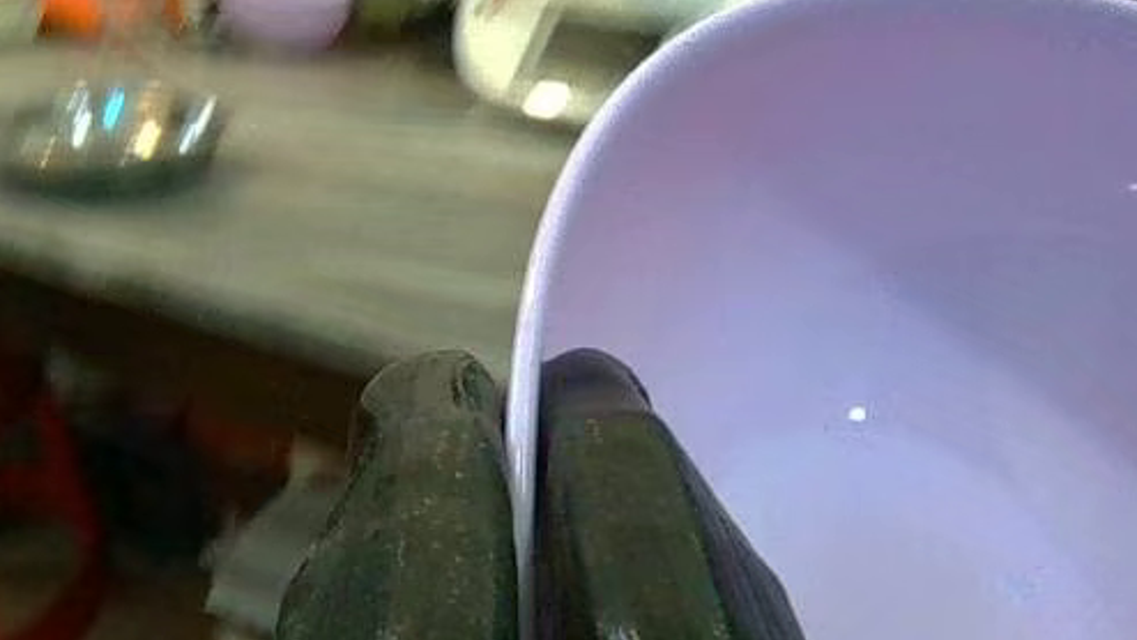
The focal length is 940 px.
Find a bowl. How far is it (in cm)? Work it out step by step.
Position in the image: (284, 12)
Edges: (219, 7), (347, 14)
Apparent size = sqrt((347 - 219)^2 + (14 - 7)^2) = 128 px
Actual size ≈ 12.9 cm
Distance = focal length * actual size / apparent size = 940 * 12.9 / 128 = 94.7 cm
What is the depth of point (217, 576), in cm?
93.7
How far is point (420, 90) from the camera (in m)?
0.86
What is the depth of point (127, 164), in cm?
52.2
